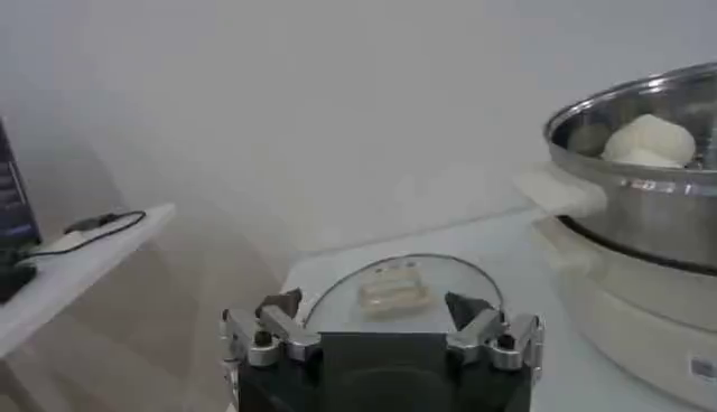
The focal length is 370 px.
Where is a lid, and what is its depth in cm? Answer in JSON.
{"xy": [387, 299], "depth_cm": 50.9}
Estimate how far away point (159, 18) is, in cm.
62.5
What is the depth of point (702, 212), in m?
0.227
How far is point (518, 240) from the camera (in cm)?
59.7
